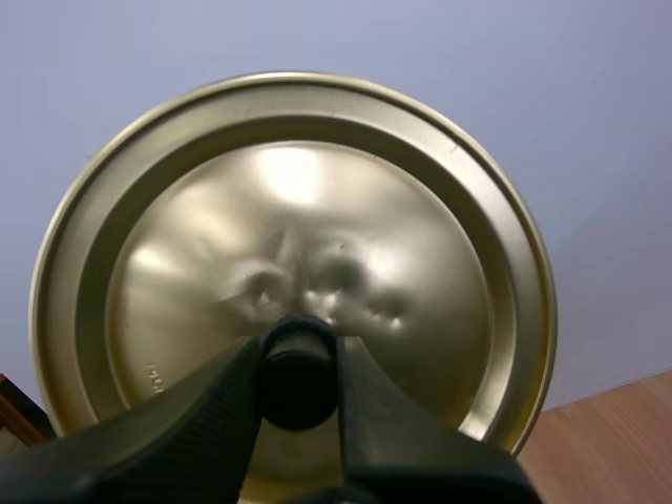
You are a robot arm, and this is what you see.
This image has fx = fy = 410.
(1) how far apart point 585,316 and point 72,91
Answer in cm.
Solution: 65.7
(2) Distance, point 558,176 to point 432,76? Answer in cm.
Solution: 19.0
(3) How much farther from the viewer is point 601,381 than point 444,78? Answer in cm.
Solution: 20.9
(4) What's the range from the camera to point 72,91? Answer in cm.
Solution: 38.1
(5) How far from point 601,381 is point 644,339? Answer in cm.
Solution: 8.7
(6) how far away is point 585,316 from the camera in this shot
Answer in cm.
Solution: 55.5
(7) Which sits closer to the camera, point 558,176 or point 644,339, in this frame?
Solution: point 558,176
